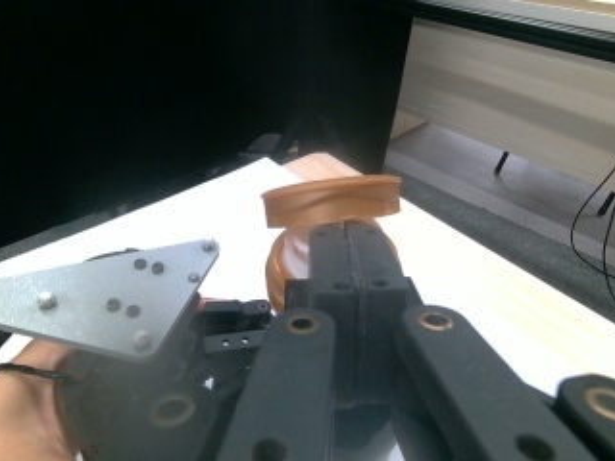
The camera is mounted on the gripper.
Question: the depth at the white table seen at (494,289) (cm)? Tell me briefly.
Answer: Close to 44.0 cm.

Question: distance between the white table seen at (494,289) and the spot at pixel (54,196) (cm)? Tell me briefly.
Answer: Best guess: 98.0 cm.

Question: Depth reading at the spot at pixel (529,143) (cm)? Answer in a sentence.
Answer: It's 139.2 cm away.

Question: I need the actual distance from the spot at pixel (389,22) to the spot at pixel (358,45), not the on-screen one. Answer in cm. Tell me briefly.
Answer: 12.0 cm or so.

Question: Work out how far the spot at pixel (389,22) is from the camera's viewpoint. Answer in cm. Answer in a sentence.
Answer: Its depth is about 125.6 cm.

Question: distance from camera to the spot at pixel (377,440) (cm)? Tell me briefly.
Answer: About 15.7 cm.

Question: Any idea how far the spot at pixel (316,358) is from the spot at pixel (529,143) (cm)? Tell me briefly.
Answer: Approximately 155.3 cm.

